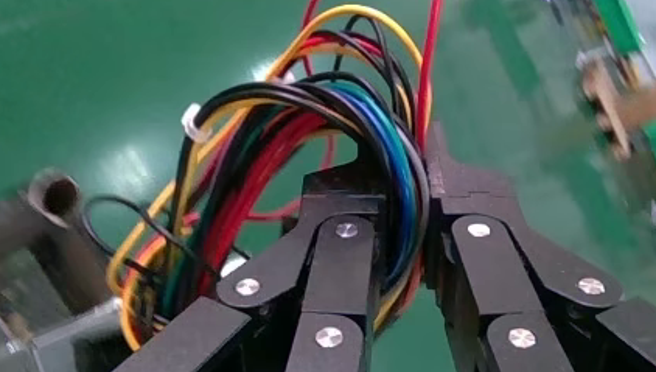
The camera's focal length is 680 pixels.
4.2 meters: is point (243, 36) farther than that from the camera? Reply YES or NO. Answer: NO
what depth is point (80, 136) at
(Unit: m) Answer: Maybe 1.46 meters.
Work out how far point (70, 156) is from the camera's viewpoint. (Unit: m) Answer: 1.42 meters, roughly.
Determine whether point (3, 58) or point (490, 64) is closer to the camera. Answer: Point (3, 58) sits closer.
